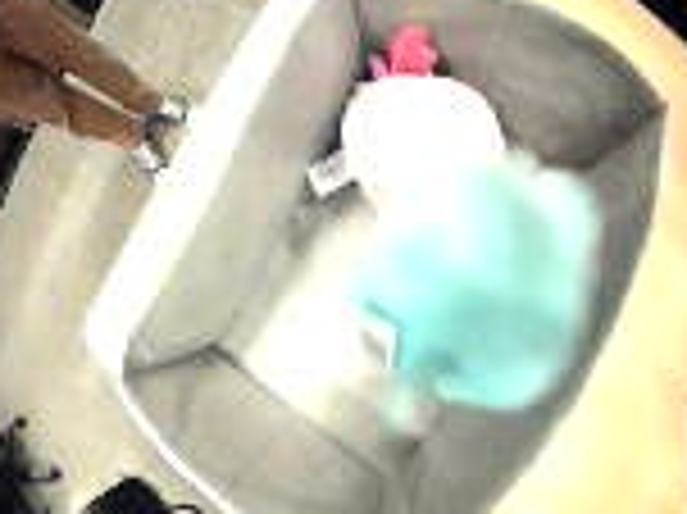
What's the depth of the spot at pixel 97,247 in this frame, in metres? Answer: 1.210 m
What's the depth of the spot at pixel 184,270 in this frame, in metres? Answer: 0.206 m
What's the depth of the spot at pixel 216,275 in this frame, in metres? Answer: 0.249 m
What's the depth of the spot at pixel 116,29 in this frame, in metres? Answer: 1.284 m
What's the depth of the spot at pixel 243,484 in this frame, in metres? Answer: 0.194 m
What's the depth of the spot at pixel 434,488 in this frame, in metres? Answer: 0.210 m
